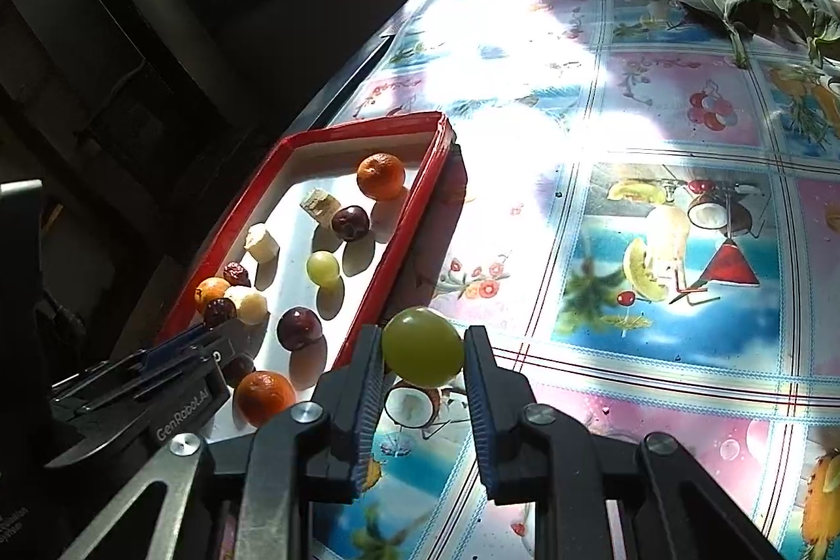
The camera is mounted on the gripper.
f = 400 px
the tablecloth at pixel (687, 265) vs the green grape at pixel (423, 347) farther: The tablecloth
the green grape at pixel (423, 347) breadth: 3 cm
